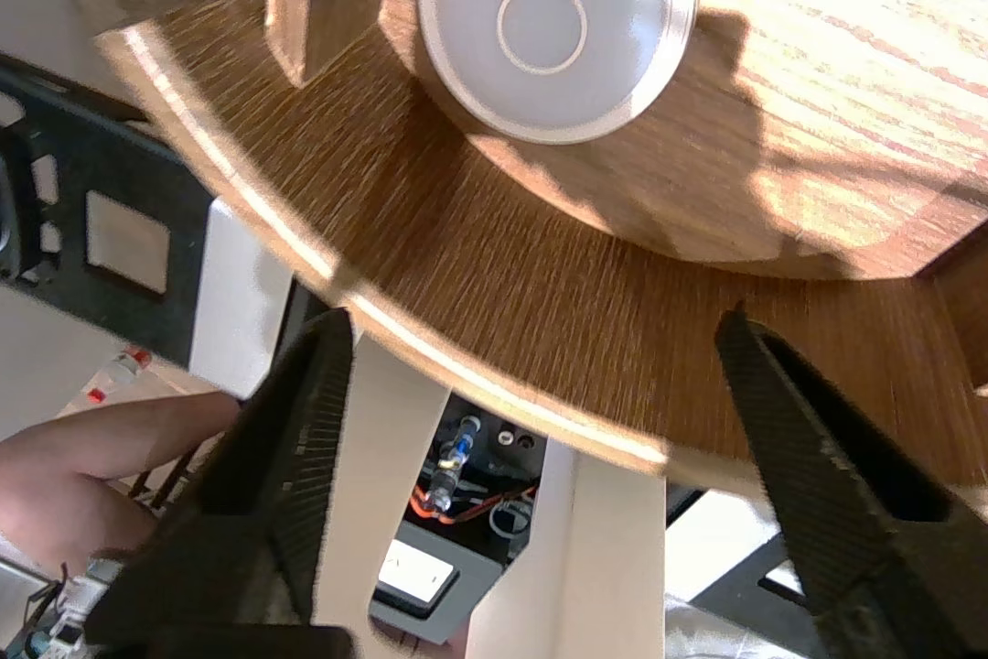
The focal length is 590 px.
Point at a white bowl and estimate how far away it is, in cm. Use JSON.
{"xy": [553, 67], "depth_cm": 16.8}
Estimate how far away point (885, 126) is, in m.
0.21
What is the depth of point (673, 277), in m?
0.26
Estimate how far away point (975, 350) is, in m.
0.21
